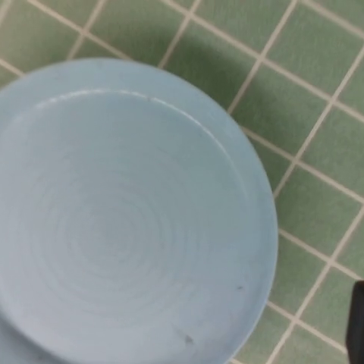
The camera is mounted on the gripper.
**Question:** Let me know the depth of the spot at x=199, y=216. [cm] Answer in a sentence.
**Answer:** The image puts the spot at x=199, y=216 at a depth of 26.7 cm.

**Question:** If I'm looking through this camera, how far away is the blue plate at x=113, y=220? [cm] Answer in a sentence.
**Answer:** The depth of the blue plate at x=113, y=220 is 27.4 cm.

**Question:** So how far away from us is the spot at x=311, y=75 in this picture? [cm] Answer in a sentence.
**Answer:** From the viewpoint of this photo, the spot at x=311, y=75 is 27.3 cm away.

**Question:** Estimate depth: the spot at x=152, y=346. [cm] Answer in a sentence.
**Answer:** The depth of the spot at x=152, y=346 is 27.3 cm.

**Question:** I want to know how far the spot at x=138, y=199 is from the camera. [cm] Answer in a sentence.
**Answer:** Seen from the camera, the spot at x=138, y=199 lies at a depth of 27.2 cm.

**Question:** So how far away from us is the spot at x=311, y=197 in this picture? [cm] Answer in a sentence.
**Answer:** From the lens, the spot at x=311, y=197 is about 27.4 cm away.

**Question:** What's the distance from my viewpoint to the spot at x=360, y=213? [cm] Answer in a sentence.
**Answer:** From where the picture was taken, the spot at x=360, y=213 is about 27.2 cm away.

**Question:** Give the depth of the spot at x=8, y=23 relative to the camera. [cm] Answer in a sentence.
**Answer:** The depth at the spot at x=8, y=23 is 28.5 cm.

